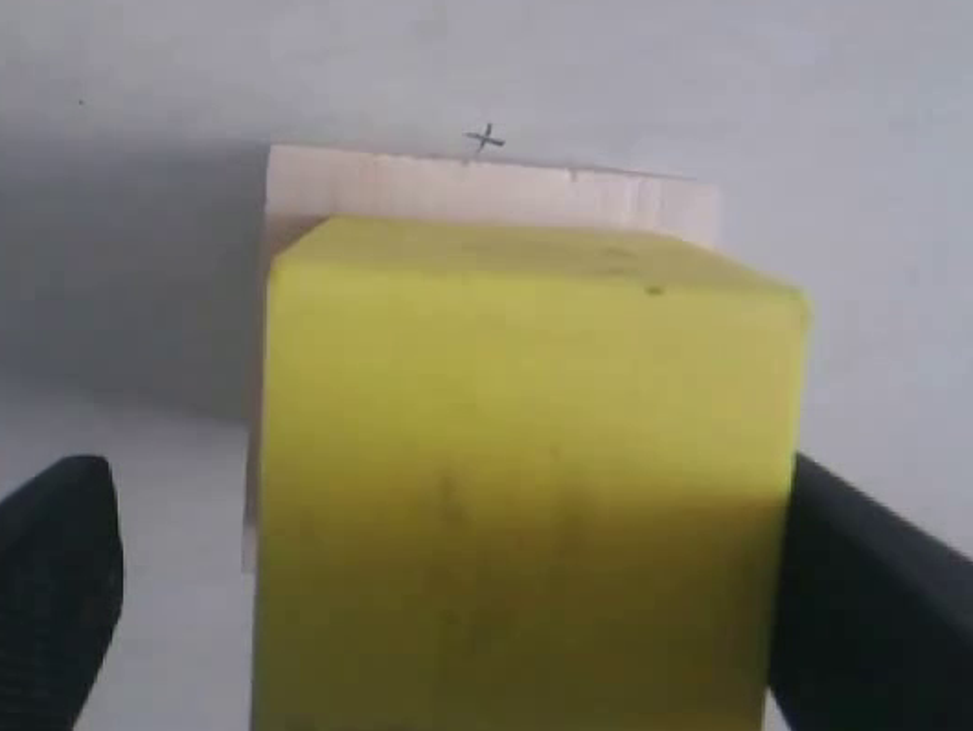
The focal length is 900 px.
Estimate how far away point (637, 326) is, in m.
0.099
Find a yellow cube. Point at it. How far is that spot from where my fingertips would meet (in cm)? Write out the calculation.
Where the fingertips would meet: at (425, 520), depth ≈ 12.0 cm
Yellow cube: at (530, 429), depth ≈ 10.0 cm
Ahead = object depth − fingertip depth = 10.0 − 12.0 = -2.0 cm
Right of the fingertips ≈ 1.1 cm
Down from the fingertips ≈ -1.6 cm
Total distance = √(ahead² + right² + down²) = √((-2.0)² + 1.1² + (-1.6)²) = 2.8 cm
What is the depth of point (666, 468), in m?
0.100
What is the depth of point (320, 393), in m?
0.099
